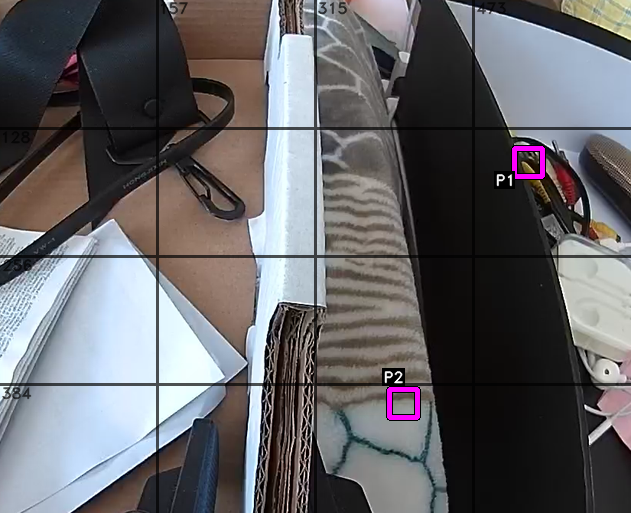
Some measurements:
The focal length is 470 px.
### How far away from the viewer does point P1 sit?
28.7 cm

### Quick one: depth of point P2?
13.8 cm

